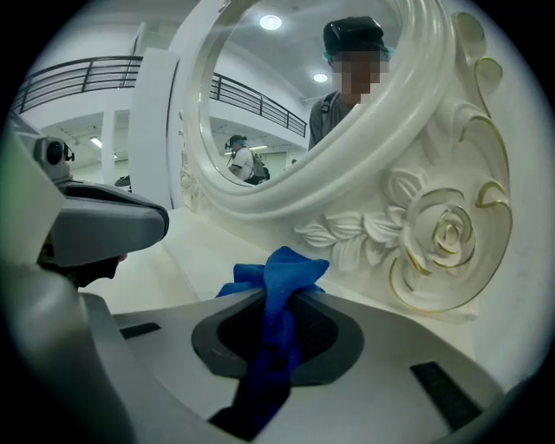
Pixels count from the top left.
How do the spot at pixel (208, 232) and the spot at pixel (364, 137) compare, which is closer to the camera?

the spot at pixel (364, 137)

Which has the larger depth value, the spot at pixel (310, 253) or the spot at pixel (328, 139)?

the spot at pixel (310, 253)

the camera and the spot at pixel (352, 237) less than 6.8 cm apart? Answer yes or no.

no

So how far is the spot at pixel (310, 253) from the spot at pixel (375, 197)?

approx. 9.3 cm

